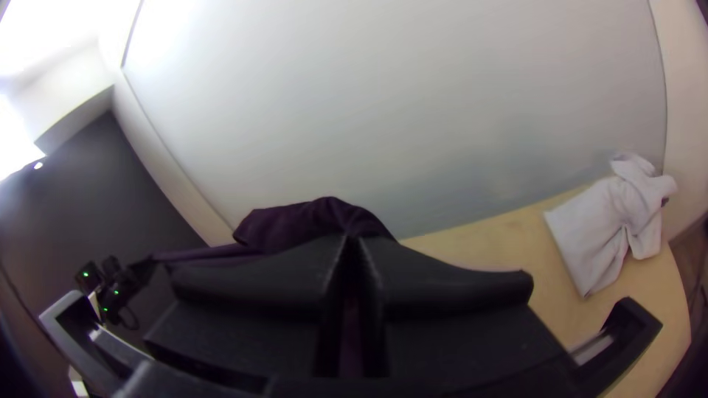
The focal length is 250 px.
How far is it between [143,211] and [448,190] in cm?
179.6

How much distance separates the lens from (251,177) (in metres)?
0.897

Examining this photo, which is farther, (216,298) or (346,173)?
(346,173)

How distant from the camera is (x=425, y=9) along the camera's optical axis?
0.428 metres

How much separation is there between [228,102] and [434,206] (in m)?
0.712

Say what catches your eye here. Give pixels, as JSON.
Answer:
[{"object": "pale grey cloth", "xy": [600, 229]}]

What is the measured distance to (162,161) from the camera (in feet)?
3.769

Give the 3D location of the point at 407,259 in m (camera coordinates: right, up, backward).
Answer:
(0.013, -0.023, -0.061)

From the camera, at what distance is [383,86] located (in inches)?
21.93

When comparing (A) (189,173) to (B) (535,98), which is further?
(A) (189,173)

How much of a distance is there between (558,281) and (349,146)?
1.910 feet

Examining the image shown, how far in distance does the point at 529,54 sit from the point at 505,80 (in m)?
0.085

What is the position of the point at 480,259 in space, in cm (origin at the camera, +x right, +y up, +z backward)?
(25.0, -17.9, -43.8)

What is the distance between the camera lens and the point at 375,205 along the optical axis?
0.761 m

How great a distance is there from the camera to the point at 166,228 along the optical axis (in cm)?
135.4

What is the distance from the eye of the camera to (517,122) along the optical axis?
1.601 ft

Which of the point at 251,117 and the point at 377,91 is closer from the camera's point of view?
the point at 377,91

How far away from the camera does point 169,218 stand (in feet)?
4.599
